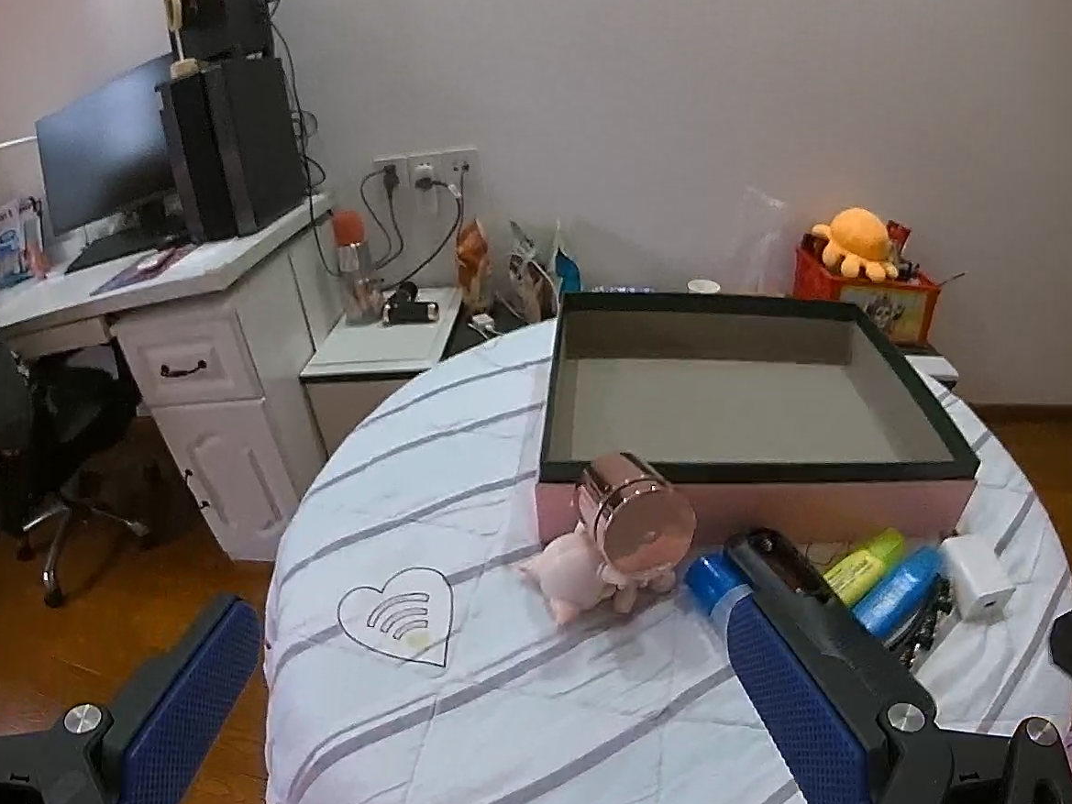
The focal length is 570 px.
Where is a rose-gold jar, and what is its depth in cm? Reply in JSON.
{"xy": [637, 519], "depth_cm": 23.6}
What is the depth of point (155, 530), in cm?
137.8
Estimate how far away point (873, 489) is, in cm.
26.6
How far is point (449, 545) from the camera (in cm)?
32.6
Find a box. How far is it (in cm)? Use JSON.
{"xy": [785, 415], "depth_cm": 39.1}
